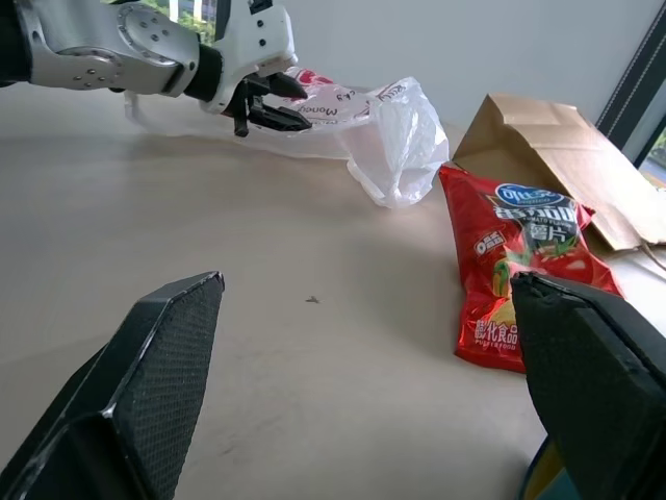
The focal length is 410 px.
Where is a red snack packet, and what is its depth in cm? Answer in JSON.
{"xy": [512, 228], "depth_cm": 27.1}
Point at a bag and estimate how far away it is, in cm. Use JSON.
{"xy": [387, 132], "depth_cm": 36.2}
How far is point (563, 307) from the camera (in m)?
0.075
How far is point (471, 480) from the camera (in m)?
0.165
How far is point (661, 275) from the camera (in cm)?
39.5
